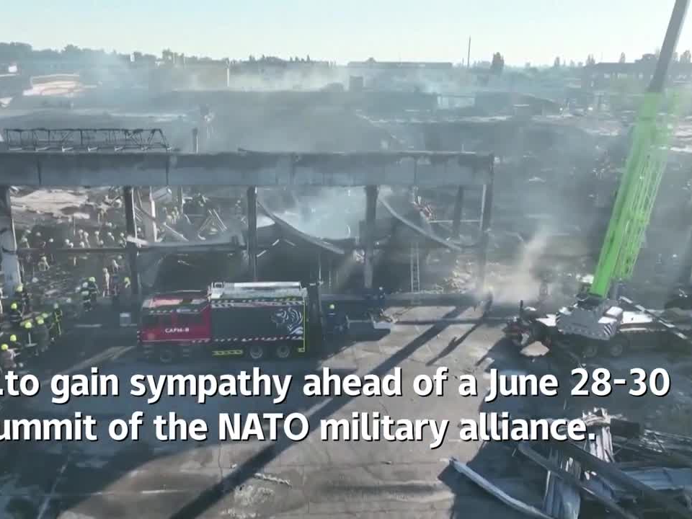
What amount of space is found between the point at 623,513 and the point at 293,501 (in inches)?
302

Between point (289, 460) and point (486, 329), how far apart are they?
1233cm

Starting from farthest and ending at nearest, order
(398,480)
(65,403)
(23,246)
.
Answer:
(23,246) > (65,403) > (398,480)

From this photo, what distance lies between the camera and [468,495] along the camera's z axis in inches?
627

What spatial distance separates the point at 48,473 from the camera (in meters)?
15.9

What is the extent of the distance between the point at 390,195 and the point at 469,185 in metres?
17.0

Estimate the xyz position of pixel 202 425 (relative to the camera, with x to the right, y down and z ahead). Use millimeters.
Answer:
(-4288, 4977, 18390)

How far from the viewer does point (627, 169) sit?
2415 centimetres

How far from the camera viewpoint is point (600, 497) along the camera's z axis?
49.4ft

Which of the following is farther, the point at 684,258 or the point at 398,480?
the point at 684,258

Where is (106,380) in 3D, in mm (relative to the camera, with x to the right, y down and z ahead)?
(-8110, 4112, 20592)

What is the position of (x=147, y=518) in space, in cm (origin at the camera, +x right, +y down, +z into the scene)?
(-468, 611, 1440)

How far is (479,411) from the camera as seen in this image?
20.0 m

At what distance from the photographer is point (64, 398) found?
19611mm

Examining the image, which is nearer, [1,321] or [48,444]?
[48,444]

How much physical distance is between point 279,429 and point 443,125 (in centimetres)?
5932

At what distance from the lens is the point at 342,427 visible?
18.7 metres

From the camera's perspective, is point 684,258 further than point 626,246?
Yes

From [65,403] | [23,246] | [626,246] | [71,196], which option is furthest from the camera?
[71,196]

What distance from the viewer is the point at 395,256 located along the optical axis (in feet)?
99.8

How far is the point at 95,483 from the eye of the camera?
15.6 m

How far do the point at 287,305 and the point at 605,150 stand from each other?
159 feet

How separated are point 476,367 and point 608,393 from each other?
435 cm
